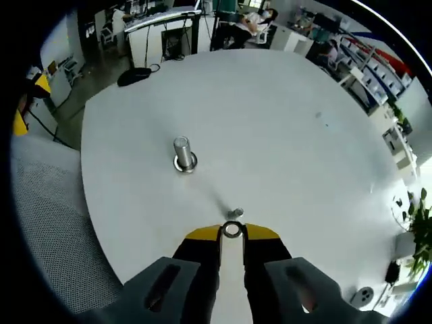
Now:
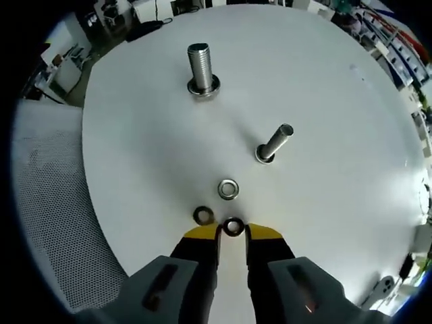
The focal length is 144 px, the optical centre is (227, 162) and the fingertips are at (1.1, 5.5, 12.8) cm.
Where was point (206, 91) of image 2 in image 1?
[187, 168]
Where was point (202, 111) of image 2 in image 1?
[184, 182]
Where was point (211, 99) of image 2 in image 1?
[191, 173]
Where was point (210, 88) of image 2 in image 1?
[191, 165]
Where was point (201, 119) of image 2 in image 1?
[183, 192]
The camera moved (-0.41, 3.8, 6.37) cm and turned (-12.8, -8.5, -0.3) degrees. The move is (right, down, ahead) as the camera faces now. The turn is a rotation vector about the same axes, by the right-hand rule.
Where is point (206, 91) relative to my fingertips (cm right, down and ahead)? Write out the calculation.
Same point in image 1: (187, 168)
Lens distortion: too large to triangulate
Estimated depth ≈ 13.5 cm
Right of the camera ≈ -2.2 cm
Down from the camera ≈ -7.4 cm
Offset = (right, down, depth) - fingertips = (-2.2, -7.4, 13.5) - (1.1, 5.5, 12.8) = (-3.3, -12.9, 0.7) cm
If I closed now, would that point be between the fingertips? no
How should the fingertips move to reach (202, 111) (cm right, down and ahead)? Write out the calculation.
Same point in image 1: (184, 182)
Lens distortion: too large to triangulate
Estimated depth ≈ 14.5 cm
Right of the camera ≈ -2.7 cm
Down from the camera ≈ -5.5 cm
Offset = (right, down, depth) - fingertips = (-2.7, -5.5, 14.5) - (1.1, 5.5, 12.8) = (-3.8, -11.0, 1.7) cm
If I closed now, would that point be between the fingertips? no
